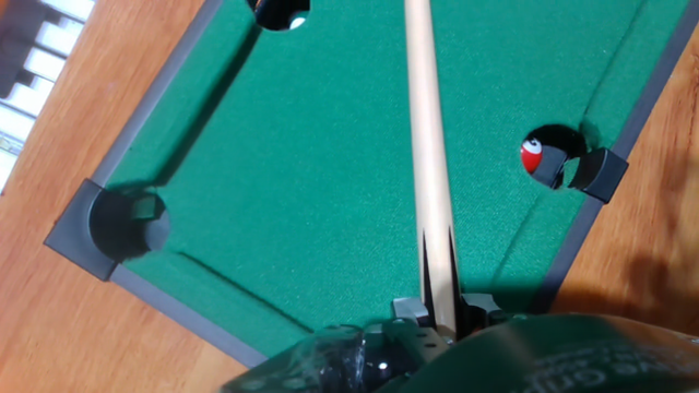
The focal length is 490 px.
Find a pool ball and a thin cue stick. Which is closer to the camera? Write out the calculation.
Pool ball: pixel (533, 156), depth ≈ 29.0 cm
Thin cue stick: pixel (429, 142), depth ≈ 18.3 cm
Compare the depths: 18.3 < 29.0
Answer: thin cue stick
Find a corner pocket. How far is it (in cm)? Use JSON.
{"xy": [125, 222], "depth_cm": 27.6}
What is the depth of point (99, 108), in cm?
33.2
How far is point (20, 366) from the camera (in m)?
0.31
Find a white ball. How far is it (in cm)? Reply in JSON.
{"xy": [295, 22], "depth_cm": 30.2}
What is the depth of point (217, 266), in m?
0.26
